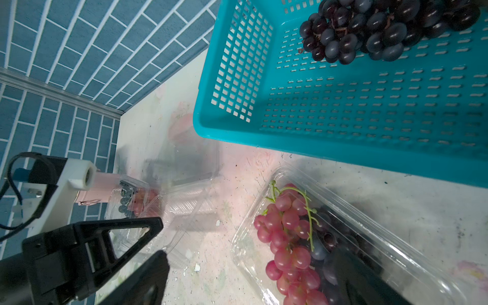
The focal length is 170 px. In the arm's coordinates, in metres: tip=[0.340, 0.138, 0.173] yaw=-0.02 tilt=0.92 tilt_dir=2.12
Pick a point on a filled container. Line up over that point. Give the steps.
Filled container: at (325, 239)
Where the gripper would land: (302, 234)
Offset right in the image ~ 0.020 m
Offset up in the image ~ -0.004 m
Image right, in the arm's axes = (cos(yaw), sin(yaw)) = (cos(-0.02), sin(-0.02)) = (1.000, -0.020)
Image up, in the arm's axes = (-sin(yaw), cos(yaw)) = (0.020, 1.000)
Move = offset right * image right + offset up * image up = 0.020 * (1.000, -0.020) + (-0.004) * (0.020, 1.000) = (0.020, -0.004) m
Target = tip + move = (0.340, 0.138) + (0.020, -0.004) = (0.360, 0.134) m
Distance to move = sqrt(0.020**2 + (-0.004)**2) = 0.02040 m
Lined up to begin with (within 0.02 m)? 0.02040 >= 0.02, so no
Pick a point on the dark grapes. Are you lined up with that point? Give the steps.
Dark grapes: at (383, 31)
Where the gripper would land: (302, 234)
Offset right in the image ~ 0.098 m
Offset up in the image ~ 0.197 m
Image right, in the arm's axes = (cos(yaw), sin(yaw)) = (cos(-0.02), sin(-0.02)) = (1.000, -0.020)
Image up, in the arm's axes = (-sin(yaw), cos(yaw)) = (0.020, 1.000)
Move = offset right * image right + offset up * image up = 0.098 * (1.000, -0.020) + 0.197 * (0.020, 1.000) = (0.102, 0.195) m
Target = tip + move = (0.340, 0.138) + (0.102, 0.195) = (0.442, 0.333) m
Distance to move = sqrt(0.102**2 + 0.195**2) = 0.220 m
Lined up (within 0.02 m)? 0.220 >= 0.02, so no
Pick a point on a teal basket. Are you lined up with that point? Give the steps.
Teal basket: at (343, 119)
Where the gripper would land: (302, 234)
Offset right in the image ~ 0.046 m
Offset up in the image ~ 0.131 m
Image right, in the arm's axes = (cos(yaw), sin(yaw)) = (cos(-0.02), sin(-0.02)) = (1.000, -0.020)
Image up, in the arm's axes = (-sin(yaw), cos(yaw)) = (0.020, 1.000)
Move = offset right * image right + offset up * image up = 0.046 * (1.000, -0.020) + 0.131 * (0.020, 1.000) = (0.049, 0.130) m
Target = tip + move = (0.340, 0.138) + (0.049, 0.130) = (0.389, 0.268) m
Distance to move = sqrt(0.049**2 + 0.130**2) = 0.139 m
Lined up (within 0.02 m)? 0.139 >= 0.02, so no
